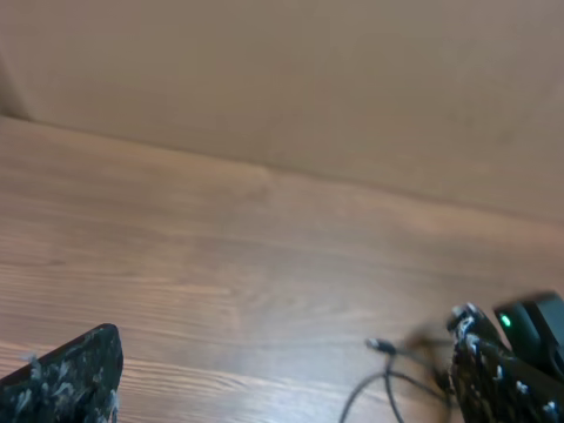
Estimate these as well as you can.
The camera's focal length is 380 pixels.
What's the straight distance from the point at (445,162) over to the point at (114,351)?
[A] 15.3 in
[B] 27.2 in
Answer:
[B] 27.2 in
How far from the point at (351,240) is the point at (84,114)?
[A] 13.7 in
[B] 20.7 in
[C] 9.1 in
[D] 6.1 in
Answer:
[B] 20.7 in
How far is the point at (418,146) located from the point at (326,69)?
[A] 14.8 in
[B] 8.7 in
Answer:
[B] 8.7 in
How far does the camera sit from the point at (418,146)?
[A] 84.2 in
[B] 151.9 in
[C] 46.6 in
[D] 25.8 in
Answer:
[D] 25.8 in
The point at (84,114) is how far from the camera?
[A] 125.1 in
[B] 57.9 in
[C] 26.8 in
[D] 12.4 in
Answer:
[C] 26.8 in
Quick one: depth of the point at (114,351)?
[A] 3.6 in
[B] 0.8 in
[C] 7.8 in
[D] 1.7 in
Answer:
[A] 3.6 in
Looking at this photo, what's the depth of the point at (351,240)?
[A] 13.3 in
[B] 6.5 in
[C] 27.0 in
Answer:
[C] 27.0 in
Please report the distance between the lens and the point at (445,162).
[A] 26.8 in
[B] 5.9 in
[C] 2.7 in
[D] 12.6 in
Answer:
[A] 26.8 in
